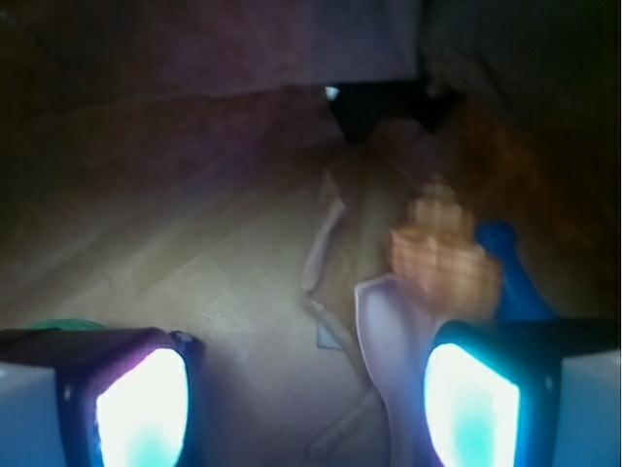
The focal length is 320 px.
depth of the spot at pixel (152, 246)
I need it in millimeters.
Maybe 127 mm.
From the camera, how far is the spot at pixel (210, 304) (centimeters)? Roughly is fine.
It's 12 cm away.
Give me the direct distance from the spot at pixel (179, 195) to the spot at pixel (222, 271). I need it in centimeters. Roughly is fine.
~4 cm
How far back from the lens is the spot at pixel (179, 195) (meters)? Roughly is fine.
Estimated at 0.13 m.
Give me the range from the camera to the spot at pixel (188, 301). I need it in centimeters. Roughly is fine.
12 cm, roughly.
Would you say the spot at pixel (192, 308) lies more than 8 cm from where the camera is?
yes
